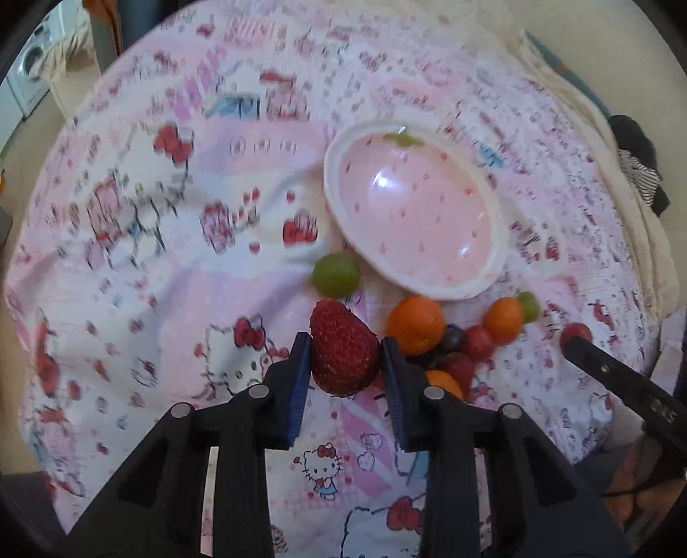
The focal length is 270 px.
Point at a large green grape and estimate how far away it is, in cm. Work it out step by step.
Location: (336, 275)
Opposite edges: (313, 268), (359, 283)
Size in pixels = √((359 − 313)² + (283 − 268)²) = 48 px
Real size ≈ 3.3 cm
Depth = focal length × real size / size in pixels = 270 × 3.3 / 48 = 18.6 cm
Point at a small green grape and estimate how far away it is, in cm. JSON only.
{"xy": [529, 305], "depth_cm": 21.4}
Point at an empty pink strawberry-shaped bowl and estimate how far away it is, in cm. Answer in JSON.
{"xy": [412, 215], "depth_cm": 24.3}
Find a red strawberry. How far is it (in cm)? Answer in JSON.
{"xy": [341, 365], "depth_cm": 10.4}
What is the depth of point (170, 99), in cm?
17.2
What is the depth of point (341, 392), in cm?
10.7
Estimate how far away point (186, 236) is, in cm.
17.1
